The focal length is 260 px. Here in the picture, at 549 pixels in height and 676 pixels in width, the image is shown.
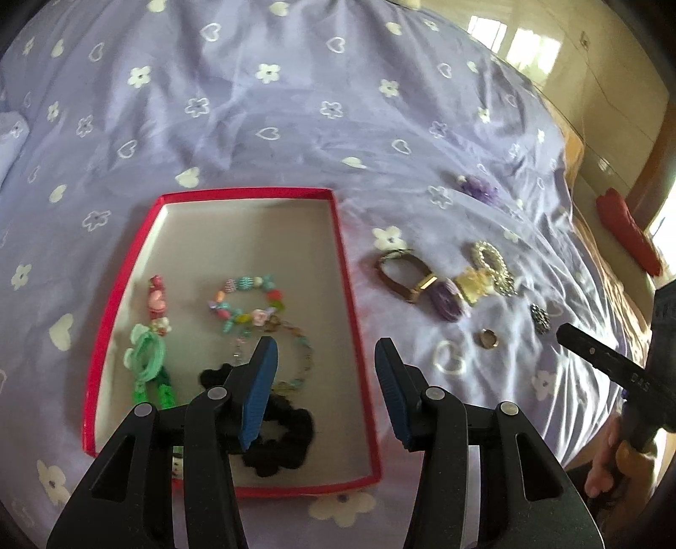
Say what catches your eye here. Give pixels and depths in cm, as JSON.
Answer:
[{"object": "red tray", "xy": [354, 321], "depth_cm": 19.5}]

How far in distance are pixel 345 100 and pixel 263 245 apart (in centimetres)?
36.1

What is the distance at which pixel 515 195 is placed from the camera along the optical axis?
0.548 meters

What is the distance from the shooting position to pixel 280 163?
1.104 feet

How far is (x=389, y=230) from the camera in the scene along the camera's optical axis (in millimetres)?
308

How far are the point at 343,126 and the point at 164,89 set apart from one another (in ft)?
1.100

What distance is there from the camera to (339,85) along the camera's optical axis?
0.411m

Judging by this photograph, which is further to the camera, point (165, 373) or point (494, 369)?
point (494, 369)

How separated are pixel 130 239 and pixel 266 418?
0.238 metres

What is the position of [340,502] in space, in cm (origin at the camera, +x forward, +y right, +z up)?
(11.8, 0.3, -14.3)

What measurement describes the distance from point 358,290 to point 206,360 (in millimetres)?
149

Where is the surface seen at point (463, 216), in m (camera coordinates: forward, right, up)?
(0.366, 0.195, 0.090)

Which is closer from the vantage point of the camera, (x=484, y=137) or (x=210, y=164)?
(x=210, y=164)

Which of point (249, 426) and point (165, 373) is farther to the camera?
point (165, 373)

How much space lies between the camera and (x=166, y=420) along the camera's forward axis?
2.36 inches

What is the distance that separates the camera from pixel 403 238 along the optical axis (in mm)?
305

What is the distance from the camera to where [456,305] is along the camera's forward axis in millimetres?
249

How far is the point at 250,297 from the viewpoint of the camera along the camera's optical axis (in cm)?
22.0
